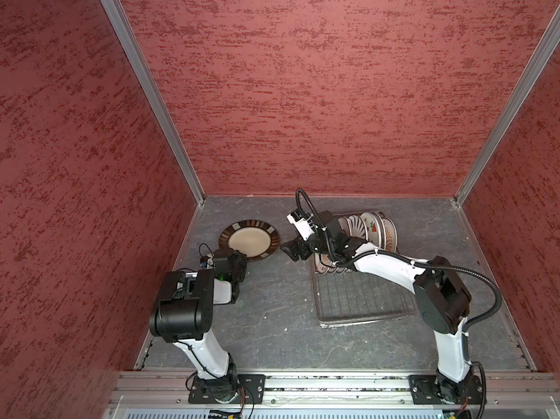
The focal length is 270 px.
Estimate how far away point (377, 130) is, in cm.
101.5
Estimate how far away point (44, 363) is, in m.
0.556
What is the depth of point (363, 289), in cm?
94.0
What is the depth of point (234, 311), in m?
0.897
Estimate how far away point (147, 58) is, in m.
0.839
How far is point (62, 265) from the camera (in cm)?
59.4
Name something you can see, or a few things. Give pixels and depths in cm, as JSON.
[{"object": "aluminium front rail", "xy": [293, 398], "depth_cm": 73.8}]
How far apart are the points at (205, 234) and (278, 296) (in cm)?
41.8
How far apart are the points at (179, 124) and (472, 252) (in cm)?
123.4
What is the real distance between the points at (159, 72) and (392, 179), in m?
0.949
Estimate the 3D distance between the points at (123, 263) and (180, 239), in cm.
35.2
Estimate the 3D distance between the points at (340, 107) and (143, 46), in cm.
62.7
